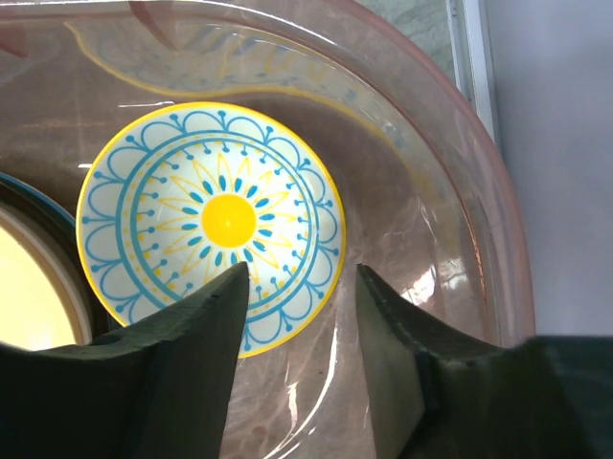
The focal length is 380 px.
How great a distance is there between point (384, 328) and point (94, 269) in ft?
0.478

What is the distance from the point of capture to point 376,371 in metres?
0.099

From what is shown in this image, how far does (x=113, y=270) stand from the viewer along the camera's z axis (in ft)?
0.592

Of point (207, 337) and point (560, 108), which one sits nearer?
point (207, 337)

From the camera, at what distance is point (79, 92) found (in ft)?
0.773

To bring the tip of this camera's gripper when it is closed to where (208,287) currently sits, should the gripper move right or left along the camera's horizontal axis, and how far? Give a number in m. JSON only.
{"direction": "left", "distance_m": 0.028}

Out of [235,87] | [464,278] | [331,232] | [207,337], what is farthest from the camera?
[464,278]

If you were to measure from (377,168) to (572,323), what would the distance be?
0.552 feet

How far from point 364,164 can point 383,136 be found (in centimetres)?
2.2

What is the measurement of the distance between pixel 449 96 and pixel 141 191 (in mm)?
194

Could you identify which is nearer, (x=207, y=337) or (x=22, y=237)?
(x=207, y=337)

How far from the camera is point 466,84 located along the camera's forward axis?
24.0 cm

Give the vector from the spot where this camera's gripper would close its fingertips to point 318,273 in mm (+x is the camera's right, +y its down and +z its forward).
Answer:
(8, 5, 40)

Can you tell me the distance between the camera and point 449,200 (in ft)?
0.832

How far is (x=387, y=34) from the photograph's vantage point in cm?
23.3

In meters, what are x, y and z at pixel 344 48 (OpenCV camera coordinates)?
(0.019, -0.112, 0.234)

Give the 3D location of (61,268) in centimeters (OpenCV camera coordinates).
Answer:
(-13.7, 2.2, 20.2)

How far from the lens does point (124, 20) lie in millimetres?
229

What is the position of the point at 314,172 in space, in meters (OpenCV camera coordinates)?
(0.000, -0.025, 0.175)

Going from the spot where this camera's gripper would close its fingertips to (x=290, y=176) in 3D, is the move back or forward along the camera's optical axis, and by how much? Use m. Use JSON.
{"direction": "forward", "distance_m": 0.041}

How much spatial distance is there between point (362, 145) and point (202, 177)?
4.09 inches

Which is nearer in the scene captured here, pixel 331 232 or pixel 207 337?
pixel 207 337

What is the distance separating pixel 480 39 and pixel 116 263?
0.820ft

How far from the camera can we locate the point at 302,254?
20.3cm

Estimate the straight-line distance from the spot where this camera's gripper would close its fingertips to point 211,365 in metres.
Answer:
0.059

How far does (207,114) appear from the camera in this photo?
0.166 m

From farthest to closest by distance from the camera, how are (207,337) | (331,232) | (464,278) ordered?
(464,278)
(331,232)
(207,337)
